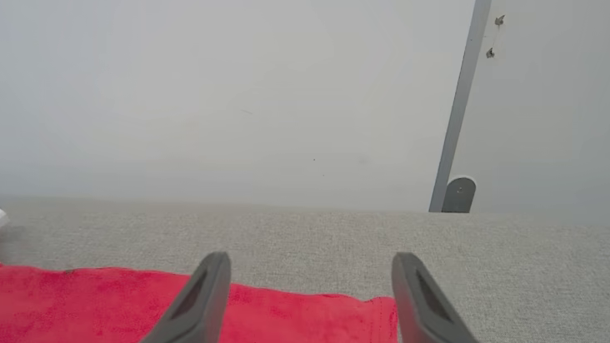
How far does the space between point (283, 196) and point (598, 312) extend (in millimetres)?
392

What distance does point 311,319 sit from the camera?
0.760 feet

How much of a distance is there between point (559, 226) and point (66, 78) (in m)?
0.564

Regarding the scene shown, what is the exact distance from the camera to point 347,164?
0.547 metres

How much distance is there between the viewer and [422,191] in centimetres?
56.0

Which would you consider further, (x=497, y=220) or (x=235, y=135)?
(x=235, y=135)

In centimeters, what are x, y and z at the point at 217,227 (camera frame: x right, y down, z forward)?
(-7.2, 4.6, 33.7)

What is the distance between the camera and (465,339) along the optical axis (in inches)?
2.93

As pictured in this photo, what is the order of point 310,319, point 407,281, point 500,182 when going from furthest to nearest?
1. point 500,182
2. point 310,319
3. point 407,281

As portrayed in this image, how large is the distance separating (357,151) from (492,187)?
227 mm

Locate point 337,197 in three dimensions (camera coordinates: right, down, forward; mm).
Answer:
(45, 37, 571)

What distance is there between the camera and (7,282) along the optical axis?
0.839 feet

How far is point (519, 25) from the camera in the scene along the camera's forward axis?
50.6 cm

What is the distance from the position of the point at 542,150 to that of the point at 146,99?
534mm

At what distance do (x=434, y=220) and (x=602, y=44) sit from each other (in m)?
0.354

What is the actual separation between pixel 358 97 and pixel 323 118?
4.9 cm

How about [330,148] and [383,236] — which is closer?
[383,236]

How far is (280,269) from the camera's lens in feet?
0.938

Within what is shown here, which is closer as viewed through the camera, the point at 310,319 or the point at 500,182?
the point at 310,319

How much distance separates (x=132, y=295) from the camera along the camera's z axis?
252mm

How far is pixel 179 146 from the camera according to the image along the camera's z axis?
0.550 m

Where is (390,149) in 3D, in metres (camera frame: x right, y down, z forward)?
(0.110, -0.028, 0.534)

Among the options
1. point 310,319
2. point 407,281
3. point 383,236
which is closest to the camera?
point 407,281
